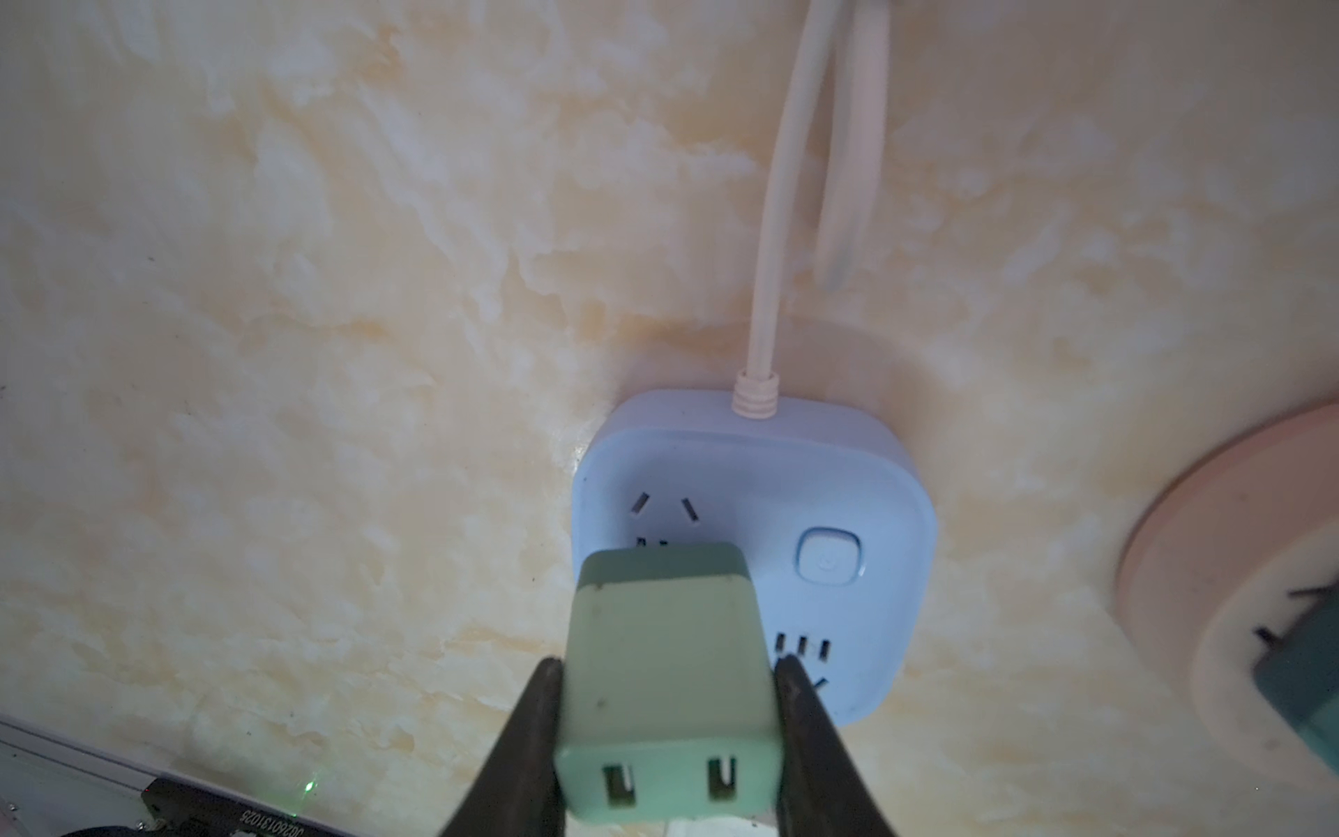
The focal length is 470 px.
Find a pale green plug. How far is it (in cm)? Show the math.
Pixel: (667, 716)
Edges: (562, 688), (772, 677)
Span in pixels = sqrt((772 - 562)^2 + (688 - 677)^2) = 210 px
Actual span ≈ 3.7 cm
Depth = focal length * actual span / span in pixels = 470 * 3.7 / 210 = 8.3 cm
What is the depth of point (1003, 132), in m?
0.106
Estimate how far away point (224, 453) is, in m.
0.191
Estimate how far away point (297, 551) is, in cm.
20.7
